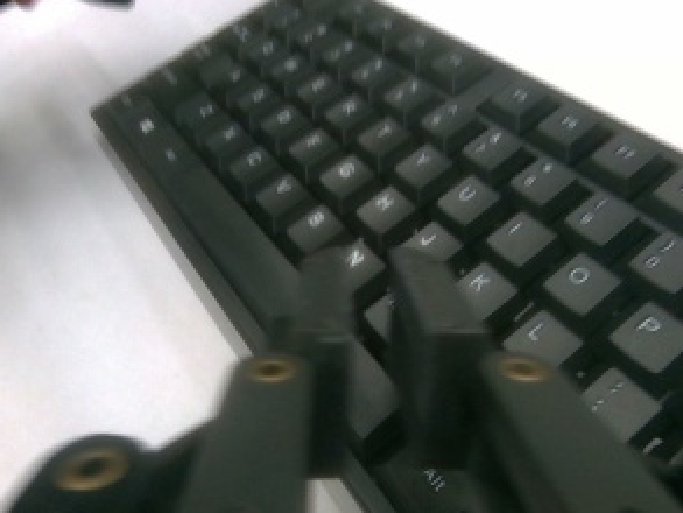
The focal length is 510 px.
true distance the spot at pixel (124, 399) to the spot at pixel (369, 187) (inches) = 3.9
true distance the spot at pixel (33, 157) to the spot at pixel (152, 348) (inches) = 5.1
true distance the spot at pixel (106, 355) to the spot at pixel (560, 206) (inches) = 5.7
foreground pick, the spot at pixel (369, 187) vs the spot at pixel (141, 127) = spot at pixel (369, 187)
